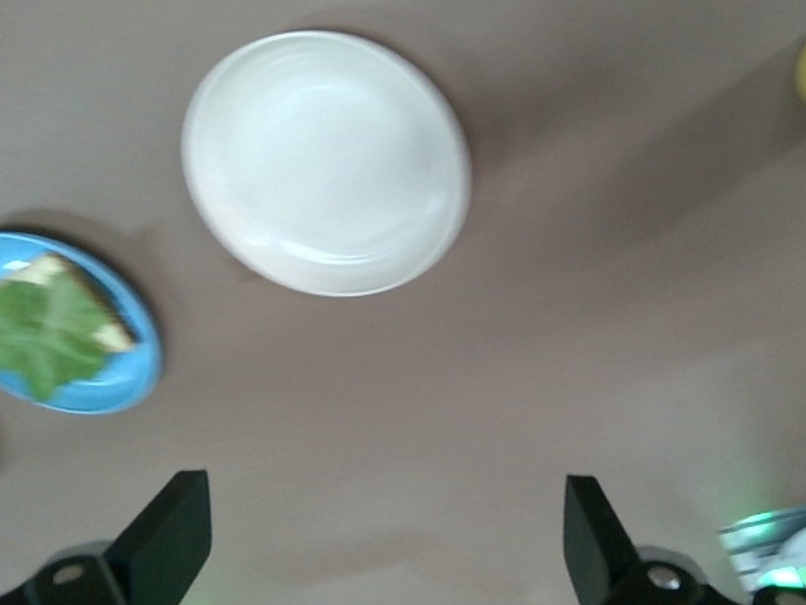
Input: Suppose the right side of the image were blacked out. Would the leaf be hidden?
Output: no
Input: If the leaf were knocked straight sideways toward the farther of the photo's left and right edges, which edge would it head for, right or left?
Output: right
